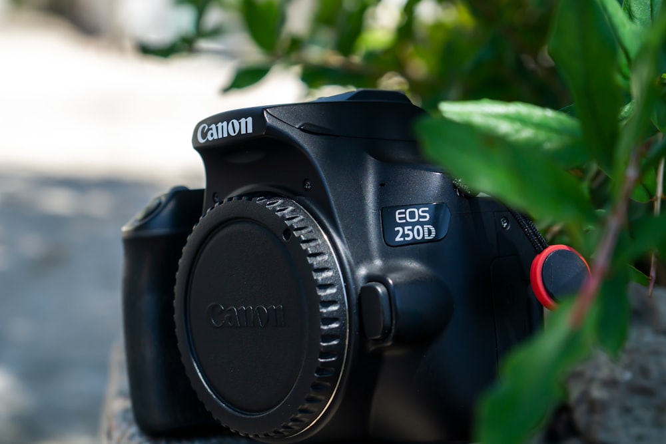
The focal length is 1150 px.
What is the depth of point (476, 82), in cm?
45.3
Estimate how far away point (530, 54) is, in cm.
45.8
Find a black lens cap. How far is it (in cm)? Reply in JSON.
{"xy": [261, 317], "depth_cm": 31.5}
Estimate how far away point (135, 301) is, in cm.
37.0
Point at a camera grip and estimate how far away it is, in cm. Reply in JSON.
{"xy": [156, 315], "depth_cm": 37.0}
